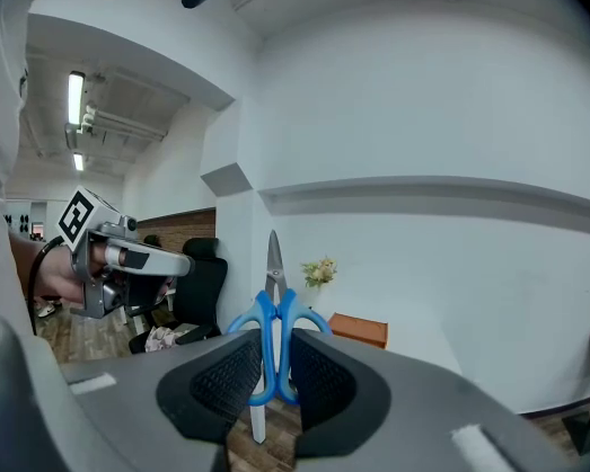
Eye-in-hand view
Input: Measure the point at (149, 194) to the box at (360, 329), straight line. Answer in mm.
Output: It's about 3511 millimeters.
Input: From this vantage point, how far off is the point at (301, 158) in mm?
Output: Depth: 944 millimeters.
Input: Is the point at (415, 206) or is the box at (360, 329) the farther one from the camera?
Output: I'd go with the point at (415, 206).
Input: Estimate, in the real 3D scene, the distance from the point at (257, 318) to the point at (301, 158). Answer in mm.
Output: Around 977 millimeters.
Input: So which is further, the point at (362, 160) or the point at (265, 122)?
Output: The point at (265, 122) is deeper.
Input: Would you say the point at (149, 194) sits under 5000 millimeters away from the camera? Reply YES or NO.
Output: YES
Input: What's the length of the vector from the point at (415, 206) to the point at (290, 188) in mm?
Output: 717 millimeters or so.
